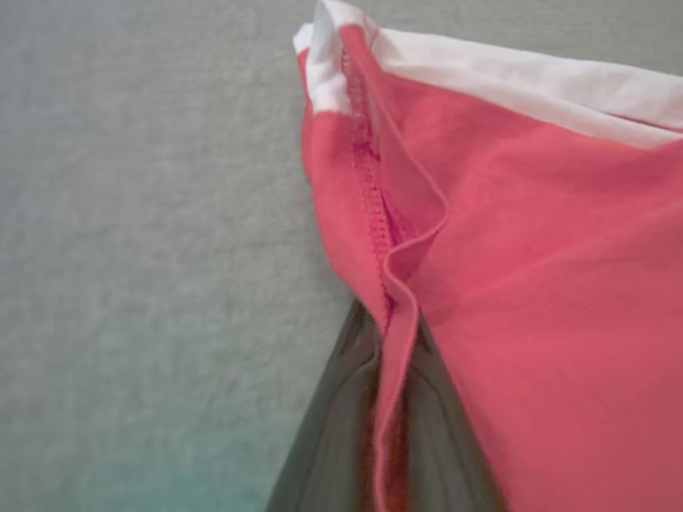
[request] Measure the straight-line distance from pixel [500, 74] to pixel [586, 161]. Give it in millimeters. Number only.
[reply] 43
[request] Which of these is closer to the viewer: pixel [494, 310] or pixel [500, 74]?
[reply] pixel [494, 310]
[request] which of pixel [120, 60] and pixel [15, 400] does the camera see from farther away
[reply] pixel [120, 60]
